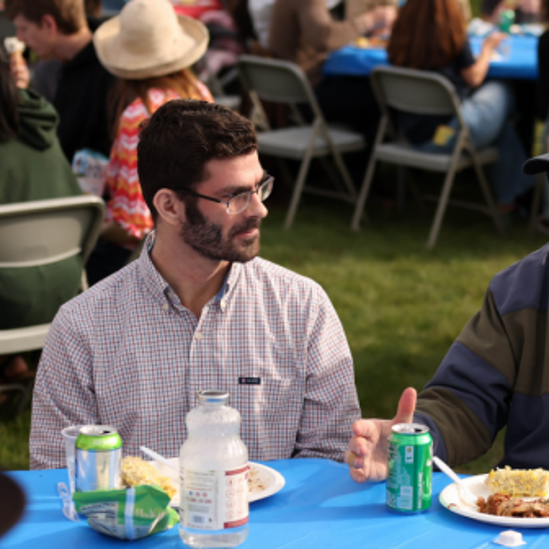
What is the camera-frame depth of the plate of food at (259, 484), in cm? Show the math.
Edge pixels: (143, 461), (285, 482)
Actual size parallel to the image plane ≈ 28.3 cm
Apparent size = √((285 - 143)² + (482 - 461)²) = 144 px
Focal length ≈ 1030 px
Distance = focal length × actual size / apparent size = 1030 × 28.3 / 144 = 202.4 cm
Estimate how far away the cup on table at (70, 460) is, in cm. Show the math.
Edge pixels: (70, 425), (68, 519)
Actual size parallel to the image plane ≈ 17.7 cm
Apparent size = √((70 - 68)² + (519 - 425)²) = 94 px
Distance = focal length × actual size / apparent size = 1030 × 17.7 / 94 = 193.9 cm
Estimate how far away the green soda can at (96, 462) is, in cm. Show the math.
Edge pixels: (98, 424), (98, 490)
Actual size parallel to the image plane ≈ 11.9 cm
Apparent size = 490 - 424 = 66 px
Distance = focal length × actual size / apparent size = 1030 × 11.9 / 66 = 185.7 cm
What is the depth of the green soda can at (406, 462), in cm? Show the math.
Edge pixels: (411, 423), (407, 512)
Actual size parallel to the image plane ≈ 17.1 cm
Apparent size = √((411 - 407)² + (512 - 423)²) = 89 px
Distance = focal length × actual size / apparent size = 1030 × 17.1 / 89 = 197.9 cm
